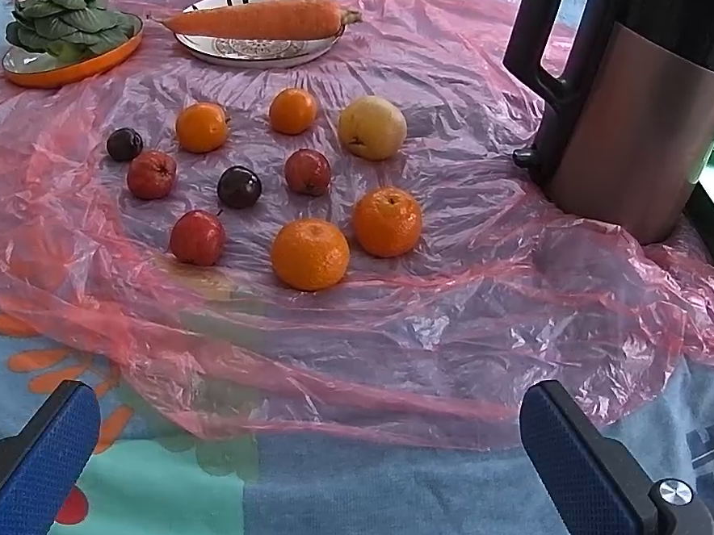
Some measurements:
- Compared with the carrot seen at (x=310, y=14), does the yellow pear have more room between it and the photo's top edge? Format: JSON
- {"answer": "yes"}
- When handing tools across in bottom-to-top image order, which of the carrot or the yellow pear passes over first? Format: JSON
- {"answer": "the yellow pear"}
